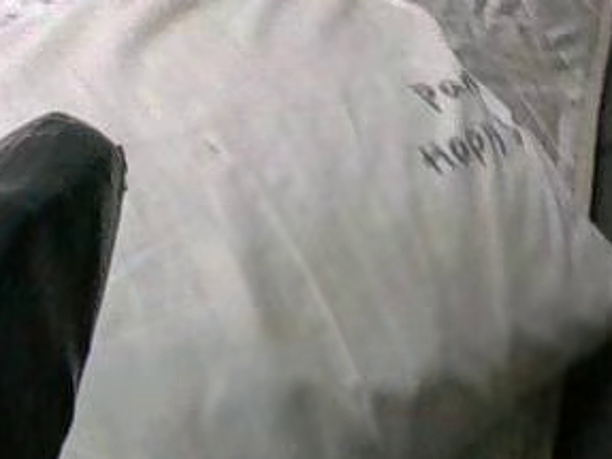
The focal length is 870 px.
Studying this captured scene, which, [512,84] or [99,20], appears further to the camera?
[512,84]

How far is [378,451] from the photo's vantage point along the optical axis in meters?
0.40

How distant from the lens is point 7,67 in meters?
0.41

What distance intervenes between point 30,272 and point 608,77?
0.88 meters

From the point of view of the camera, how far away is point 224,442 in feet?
1.14

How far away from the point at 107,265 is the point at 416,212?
1.178 ft

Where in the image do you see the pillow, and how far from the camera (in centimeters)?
(291, 265), 39.1 centimeters

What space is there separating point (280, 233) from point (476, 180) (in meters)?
0.14

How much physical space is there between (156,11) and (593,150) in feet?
1.57

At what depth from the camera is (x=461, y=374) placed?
433mm

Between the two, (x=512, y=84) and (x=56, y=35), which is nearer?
(x=56, y=35)

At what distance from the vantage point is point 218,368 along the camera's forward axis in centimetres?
35.3

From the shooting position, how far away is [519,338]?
1.535 feet

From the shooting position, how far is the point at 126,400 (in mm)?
332

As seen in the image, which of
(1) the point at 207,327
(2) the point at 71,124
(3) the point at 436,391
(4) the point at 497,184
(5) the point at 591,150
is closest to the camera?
(2) the point at 71,124

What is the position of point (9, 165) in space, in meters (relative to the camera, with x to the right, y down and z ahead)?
(-0.028, -0.006, 0.083)

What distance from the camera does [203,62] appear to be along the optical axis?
0.45 meters

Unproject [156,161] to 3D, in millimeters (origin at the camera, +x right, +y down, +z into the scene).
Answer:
(-66, -31, 391)
